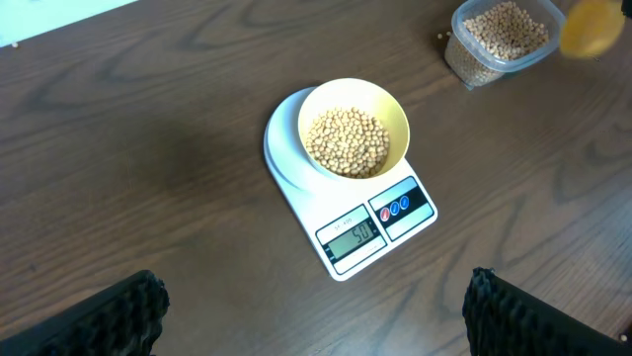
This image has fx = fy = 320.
Query: How far does the pale yellow bowl at (392, 112) sit to either side of the jaws (cm)? Digits only. Count right as positive.
Result: 8.3
Query: Is the grey display at (353, 237) on the gripper's right or left side?
Result: right
Query: Please estimate how far the pale yellow bowl at (392, 112) lies ahead of the gripper tips along its pointing axis. I need it in cm. Digits only.
Result: 28.8
